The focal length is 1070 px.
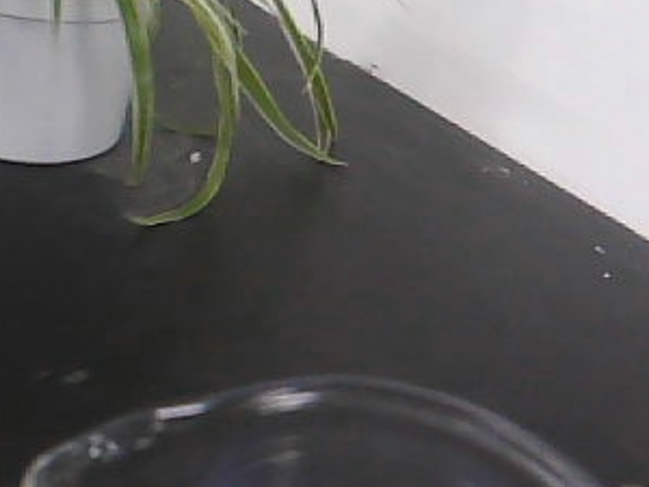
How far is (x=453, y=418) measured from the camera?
119mm

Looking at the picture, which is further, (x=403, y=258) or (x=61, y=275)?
(x=403, y=258)

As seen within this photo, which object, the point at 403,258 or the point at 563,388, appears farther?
the point at 403,258

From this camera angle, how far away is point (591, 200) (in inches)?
34.63

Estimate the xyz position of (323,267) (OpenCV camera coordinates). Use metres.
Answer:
(-0.001, 0.017, 0.721)

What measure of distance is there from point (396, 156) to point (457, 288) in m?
0.206

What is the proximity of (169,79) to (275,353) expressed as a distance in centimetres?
40.3

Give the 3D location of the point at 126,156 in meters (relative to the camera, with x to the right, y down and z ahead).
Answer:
(-0.148, -0.064, 0.799)

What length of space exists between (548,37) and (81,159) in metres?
0.393

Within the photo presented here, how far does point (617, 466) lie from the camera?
59.2 cm

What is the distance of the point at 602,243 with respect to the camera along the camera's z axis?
2.773ft

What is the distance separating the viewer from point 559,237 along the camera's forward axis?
2.747 ft

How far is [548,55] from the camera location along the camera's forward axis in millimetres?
891

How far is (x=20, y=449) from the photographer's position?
501mm

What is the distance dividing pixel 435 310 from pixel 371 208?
0.139 meters

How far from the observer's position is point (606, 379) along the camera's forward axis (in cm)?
67.0

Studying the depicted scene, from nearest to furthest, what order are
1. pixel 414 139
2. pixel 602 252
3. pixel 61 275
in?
1. pixel 61 275
2. pixel 602 252
3. pixel 414 139

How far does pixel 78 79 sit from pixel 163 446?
0.626 metres

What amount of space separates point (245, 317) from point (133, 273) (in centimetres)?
7.6

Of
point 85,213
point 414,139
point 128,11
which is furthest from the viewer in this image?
point 414,139

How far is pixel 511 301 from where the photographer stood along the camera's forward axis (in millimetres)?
733

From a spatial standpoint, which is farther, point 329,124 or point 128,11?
point 329,124

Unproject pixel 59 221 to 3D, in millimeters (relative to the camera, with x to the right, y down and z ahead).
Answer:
(-172, -14, 694)
